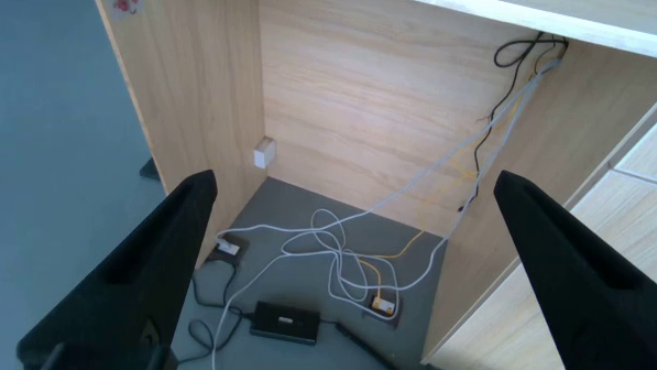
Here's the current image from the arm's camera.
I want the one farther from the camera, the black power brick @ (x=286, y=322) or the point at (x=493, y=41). The black power brick @ (x=286, y=322)
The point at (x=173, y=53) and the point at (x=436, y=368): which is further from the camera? The point at (x=436, y=368)
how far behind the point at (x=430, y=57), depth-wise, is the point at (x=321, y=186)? 46.0 centimetres
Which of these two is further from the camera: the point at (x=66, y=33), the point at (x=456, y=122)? The point at (x=66, y=33)
